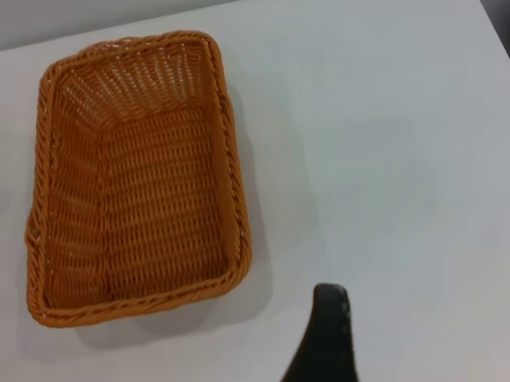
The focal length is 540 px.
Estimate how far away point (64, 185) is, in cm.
54.0
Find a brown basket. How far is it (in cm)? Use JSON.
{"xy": [132, 179], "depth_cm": 59.4}
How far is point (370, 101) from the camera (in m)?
0.618
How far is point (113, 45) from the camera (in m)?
0.585
